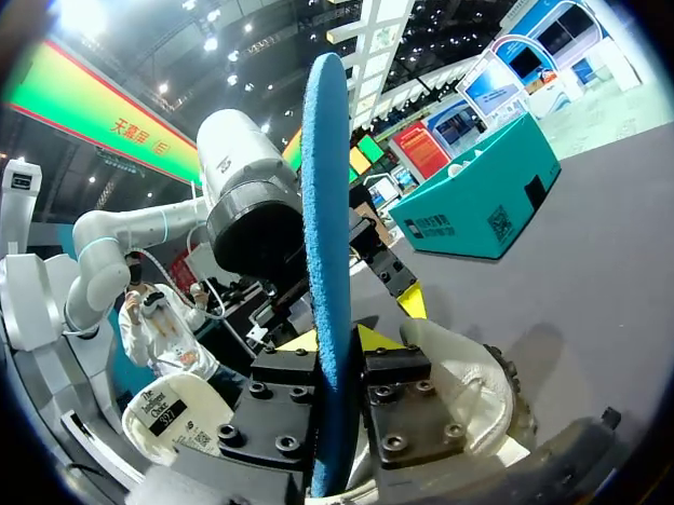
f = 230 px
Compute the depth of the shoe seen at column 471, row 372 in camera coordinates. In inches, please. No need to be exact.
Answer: roughly 3 in
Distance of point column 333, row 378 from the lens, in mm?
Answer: roughly 77 mm
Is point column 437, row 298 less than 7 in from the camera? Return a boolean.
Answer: false
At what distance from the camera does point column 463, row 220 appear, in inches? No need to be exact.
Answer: roughly 12 in
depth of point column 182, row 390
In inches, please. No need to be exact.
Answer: roughly 4 in
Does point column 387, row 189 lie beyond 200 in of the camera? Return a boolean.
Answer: true
